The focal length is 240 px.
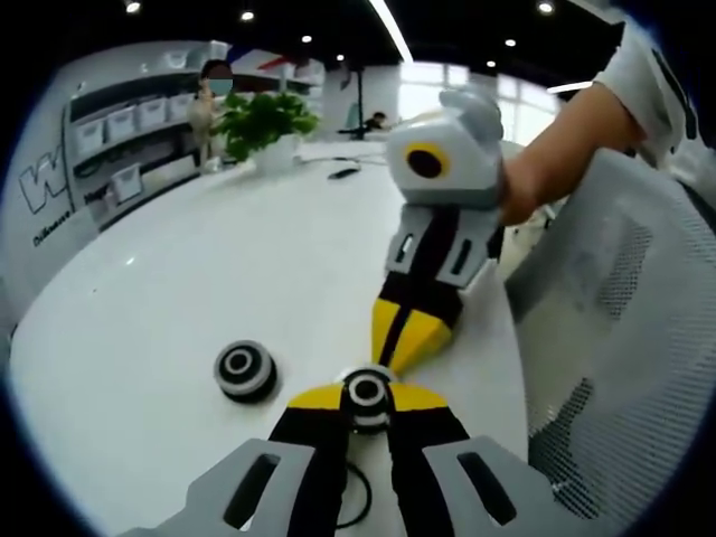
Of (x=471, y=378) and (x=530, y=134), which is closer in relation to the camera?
(x=471, y=378)

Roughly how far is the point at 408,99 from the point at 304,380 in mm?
5462

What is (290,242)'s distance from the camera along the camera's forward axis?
0.989 ft

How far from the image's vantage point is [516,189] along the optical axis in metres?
0.166

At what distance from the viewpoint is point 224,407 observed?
0.122 meters

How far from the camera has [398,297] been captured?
0.159 metres

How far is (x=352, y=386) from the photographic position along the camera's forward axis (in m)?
0.122

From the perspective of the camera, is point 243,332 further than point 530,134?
No

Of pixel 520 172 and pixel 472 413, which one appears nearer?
pixel 472 413

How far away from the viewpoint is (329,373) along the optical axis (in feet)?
0.497

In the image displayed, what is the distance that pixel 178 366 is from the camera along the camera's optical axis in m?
0.142

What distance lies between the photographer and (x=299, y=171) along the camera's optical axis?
0.702 meters

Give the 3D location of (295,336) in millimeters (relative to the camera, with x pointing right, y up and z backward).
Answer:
(-53, -48, -177)

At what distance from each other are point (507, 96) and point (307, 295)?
19.017ft

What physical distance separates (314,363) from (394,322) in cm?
6.3

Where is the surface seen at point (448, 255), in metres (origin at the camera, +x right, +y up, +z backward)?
(0.059, 0.014, -0.158)

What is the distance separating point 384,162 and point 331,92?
494.0 cm
